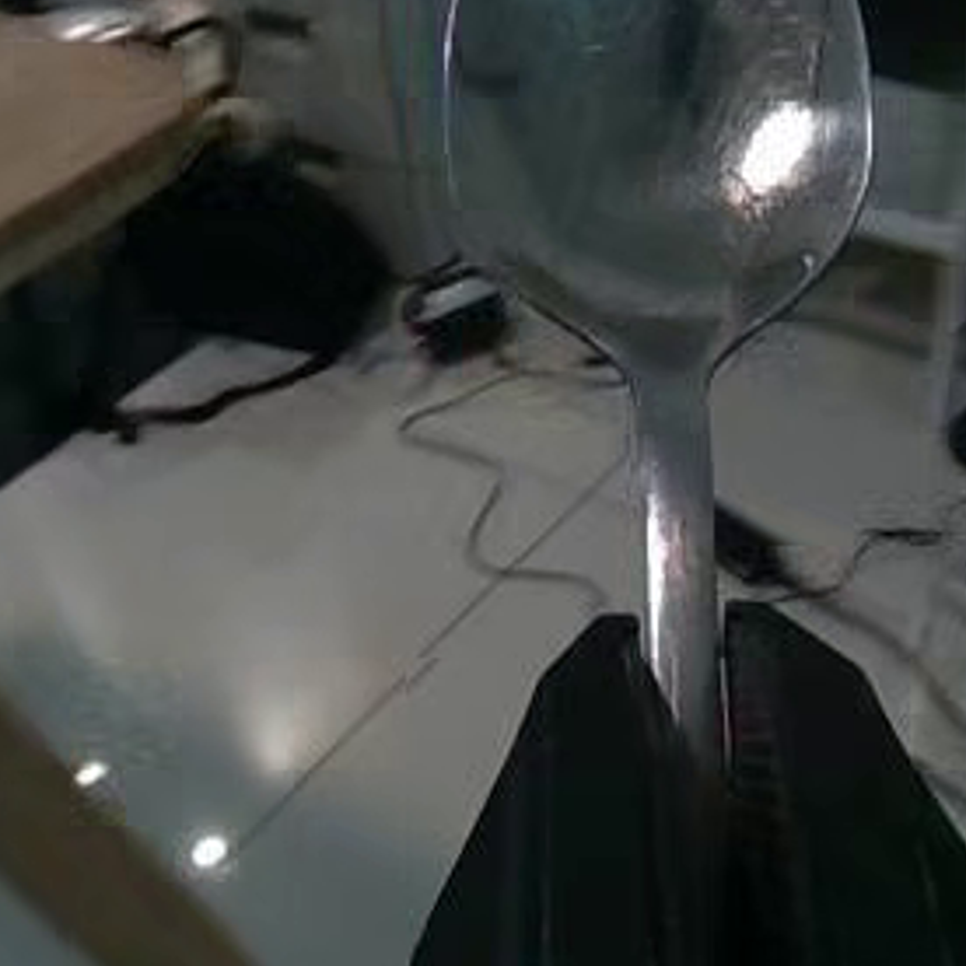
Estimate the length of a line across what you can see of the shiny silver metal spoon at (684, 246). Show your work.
Real size ≈ 3.3 cm
Edge pixels: (463, 246), (838, 246)
Size in pixels = 838 - 463 = 375 px
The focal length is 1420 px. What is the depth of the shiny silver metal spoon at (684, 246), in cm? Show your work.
Distance from the camera = focal length × real size / size in pixels = 1420 × 3.3 / 375 = 12.5 cm
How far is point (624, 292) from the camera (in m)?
0.12
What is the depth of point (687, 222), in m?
0.12
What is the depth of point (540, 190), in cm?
12.8
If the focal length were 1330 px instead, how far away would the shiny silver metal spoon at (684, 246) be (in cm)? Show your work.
Distance from the camera = focal length × real size / size in pixels = 1330 × 3.3 / 375 = 11.7 cm
